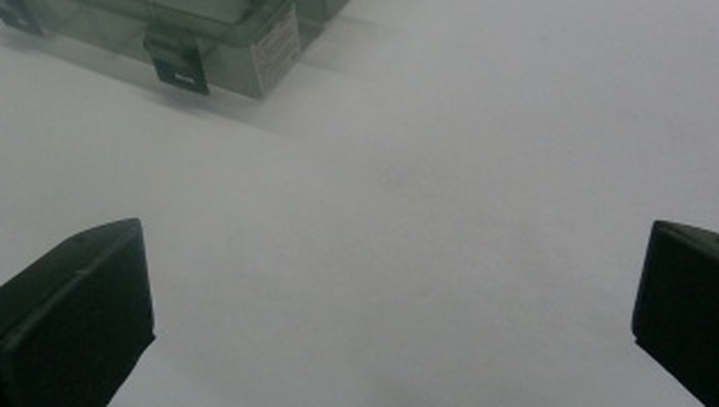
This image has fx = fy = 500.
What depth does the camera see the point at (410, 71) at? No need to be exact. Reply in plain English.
Maybe 241 millimetres.
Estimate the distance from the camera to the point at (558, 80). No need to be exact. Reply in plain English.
It's about 232 millimetres away.
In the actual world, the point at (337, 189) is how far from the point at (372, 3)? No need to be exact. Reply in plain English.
That's roughly 129 millimetres.
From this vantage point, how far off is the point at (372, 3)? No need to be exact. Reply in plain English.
Close to 275 millimetres.
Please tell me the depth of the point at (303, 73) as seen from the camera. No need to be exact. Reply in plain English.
244 millimetres or so.
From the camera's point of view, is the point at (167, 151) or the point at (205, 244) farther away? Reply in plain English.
The farther one is the point at (167, 151).
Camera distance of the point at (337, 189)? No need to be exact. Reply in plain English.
Its depth is about 202 millimetres.
